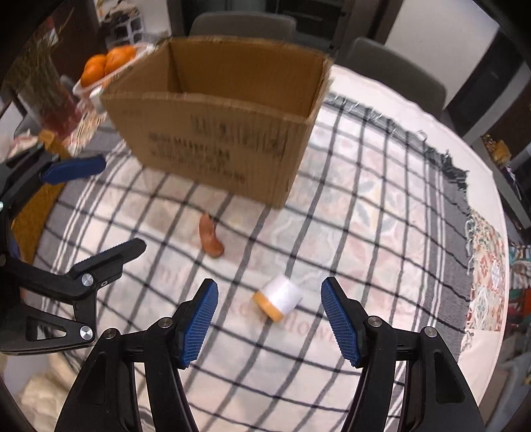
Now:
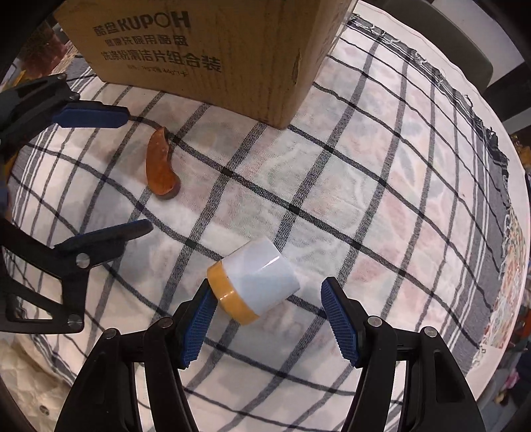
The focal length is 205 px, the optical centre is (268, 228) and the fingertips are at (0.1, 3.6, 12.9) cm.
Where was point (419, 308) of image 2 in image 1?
[388, 306]
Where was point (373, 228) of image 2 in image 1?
[342, 260]
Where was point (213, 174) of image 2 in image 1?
[244, 240]
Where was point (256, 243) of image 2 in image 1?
[276, 276]
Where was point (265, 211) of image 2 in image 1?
[277, 259]
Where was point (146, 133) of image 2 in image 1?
[194, 214]
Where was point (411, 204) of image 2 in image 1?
[368, 240]
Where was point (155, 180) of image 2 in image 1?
[208, 247]
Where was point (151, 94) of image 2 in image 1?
[188, 183]
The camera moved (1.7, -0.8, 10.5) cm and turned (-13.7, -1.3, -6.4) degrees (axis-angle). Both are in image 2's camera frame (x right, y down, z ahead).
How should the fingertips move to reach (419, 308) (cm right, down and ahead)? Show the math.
In image 1: (388, 306)
Lens distortion: large, but it mostly cancels out here
With the camera's turn undone = (388, 306) rotated by (13.7, 1.3, 6.4) degrees = (380, 267)
Parallax in y = 267 - 308 = -41 px
Pixels from centre = 267 - 228 = 39 px
Depth = (focal length × move down - pixels from centre × move ahead) / parallax = (205 × (-0.8) - 39 × 10.5) / (-41) = (-164 - 409.5) / (-41) = -573.5 / (-41) = 14.0 cm
Right of the camera ≈ 13.9 cm
Down from the camera ≈ 7.3 cm
From the fingertips = (right, down, depth) - fingertips = (13.9, 7.3, 14.0) - (0.1, 3.6, 12.9) = (13.8, 3.7, 1.1) cm
If I closed now, would that point be between the fingertips? no
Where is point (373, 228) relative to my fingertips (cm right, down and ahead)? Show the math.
In image 1: (342, 260)
Lens distortion: too large to triangulate
Depth by eye ≈ 14.5 cm
Right of the camera ≈ 8.2 cm
Down from the camera ≈ -0.1 cm
From the fingertips = (right, down, depth) - fingertips = (8.2, -0.1, 14.5) - (0.1, 3.6, 12.9) = (8.1, -3.7, 1.6) cm
If I closed now, would that point be between the fingertips? no
